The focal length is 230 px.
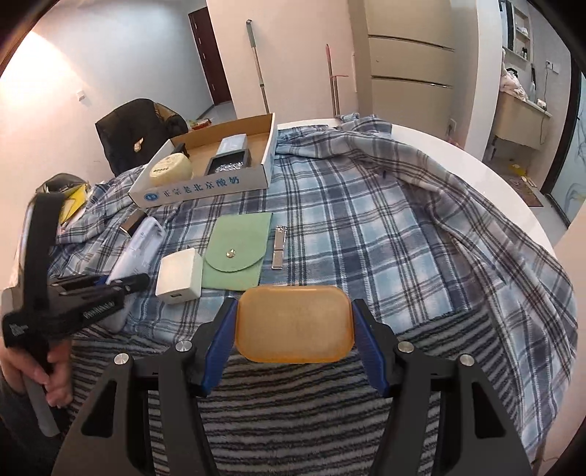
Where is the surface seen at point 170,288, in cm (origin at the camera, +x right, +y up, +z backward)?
(-11.3, -4.1, -18.6)

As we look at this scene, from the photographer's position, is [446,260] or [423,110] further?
[423,110]

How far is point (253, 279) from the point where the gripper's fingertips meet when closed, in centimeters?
8.3

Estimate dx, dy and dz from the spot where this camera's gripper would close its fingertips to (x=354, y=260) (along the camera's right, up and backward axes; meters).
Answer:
(0.057, 0.021, -0.074)

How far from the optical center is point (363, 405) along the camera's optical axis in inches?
3.84

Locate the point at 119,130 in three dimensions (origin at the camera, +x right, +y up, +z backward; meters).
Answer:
(-1.143, 0.759, -1.020)

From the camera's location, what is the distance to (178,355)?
66 mm

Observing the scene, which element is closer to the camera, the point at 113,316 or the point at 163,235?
the point at 113,316

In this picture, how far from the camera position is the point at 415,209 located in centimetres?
22.8

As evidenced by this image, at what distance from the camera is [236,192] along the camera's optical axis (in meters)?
0.30

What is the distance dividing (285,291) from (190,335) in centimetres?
12.1

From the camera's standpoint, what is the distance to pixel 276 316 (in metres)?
0.11

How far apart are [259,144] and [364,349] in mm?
374

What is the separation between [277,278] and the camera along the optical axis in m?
0.20

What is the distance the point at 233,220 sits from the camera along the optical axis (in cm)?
25.1

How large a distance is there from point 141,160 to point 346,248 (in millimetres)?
1583

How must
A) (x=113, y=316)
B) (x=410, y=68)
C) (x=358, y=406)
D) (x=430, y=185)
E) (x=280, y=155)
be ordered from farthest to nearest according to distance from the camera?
(x=410, y=68) > (x=280, y=155) > (x=430, y=185) > (x=113, y=316) > (x=358, y=406)

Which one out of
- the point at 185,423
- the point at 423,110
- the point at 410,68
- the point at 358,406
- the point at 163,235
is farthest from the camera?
the point at 423,110

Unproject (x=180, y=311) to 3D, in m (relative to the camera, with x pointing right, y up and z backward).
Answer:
(-0.108, -0.065, -0.193)

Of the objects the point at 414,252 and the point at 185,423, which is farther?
the point at 414,252

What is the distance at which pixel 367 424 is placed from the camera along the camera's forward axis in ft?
0.29

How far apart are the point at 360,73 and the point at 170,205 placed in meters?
1.45

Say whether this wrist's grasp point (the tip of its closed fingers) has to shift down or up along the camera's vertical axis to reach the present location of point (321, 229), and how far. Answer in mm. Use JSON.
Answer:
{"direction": "up", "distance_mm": 53}

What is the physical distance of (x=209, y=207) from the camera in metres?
0.29

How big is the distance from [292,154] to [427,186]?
21.7 cm

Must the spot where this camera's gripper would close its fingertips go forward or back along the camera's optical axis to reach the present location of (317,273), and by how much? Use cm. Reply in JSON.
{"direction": "forward", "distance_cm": 7.1}

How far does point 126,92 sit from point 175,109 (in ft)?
3.39
